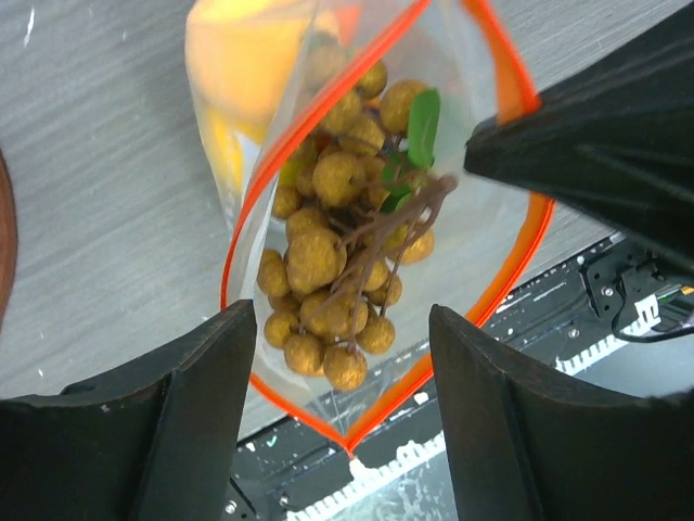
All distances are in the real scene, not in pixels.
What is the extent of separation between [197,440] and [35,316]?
0.34 meters

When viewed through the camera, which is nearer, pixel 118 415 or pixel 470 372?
pixel 118 415

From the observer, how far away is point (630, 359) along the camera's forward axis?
0.48 metres

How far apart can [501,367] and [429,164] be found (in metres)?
0.12

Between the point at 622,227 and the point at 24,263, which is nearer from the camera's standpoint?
the point at 622,227

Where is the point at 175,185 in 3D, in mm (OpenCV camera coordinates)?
(-138, -62, 341)

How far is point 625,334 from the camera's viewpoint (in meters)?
0.43

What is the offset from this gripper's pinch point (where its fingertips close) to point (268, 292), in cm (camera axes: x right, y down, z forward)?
(-4.1, 0.0, 8.7)

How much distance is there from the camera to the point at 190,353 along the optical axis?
0.10 m

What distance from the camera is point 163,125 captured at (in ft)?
1.08

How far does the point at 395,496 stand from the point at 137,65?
47.9cm

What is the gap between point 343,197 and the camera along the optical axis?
0.21 m

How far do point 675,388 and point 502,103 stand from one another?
54.8 cm

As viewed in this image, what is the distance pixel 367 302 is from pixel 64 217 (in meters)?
0.26

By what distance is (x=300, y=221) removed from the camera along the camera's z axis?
230 mm

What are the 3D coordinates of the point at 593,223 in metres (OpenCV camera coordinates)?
(0.249, -0.040, 0.427)

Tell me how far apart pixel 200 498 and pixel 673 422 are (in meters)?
0.09

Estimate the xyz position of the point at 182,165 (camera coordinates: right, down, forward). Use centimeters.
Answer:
(-13.1, -7.7, 33.8)

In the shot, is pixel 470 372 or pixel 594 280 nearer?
pixel 470 372

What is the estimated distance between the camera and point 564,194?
5.34 inches

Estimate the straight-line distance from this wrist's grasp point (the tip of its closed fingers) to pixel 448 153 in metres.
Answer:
0.09

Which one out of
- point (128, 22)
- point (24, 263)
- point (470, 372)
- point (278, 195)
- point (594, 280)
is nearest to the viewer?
point (470, 372)

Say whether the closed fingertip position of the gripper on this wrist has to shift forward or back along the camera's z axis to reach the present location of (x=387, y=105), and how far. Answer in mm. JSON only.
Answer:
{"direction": "forward", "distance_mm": 46}

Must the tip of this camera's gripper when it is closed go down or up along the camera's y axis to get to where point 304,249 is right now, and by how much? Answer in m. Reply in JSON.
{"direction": "up", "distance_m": 0.023}

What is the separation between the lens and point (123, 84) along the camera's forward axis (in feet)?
1.03

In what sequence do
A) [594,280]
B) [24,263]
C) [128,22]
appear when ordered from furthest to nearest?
1. [594,280]
2. [24,263]
3. [128,22]

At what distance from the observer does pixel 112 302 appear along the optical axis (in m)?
0.35
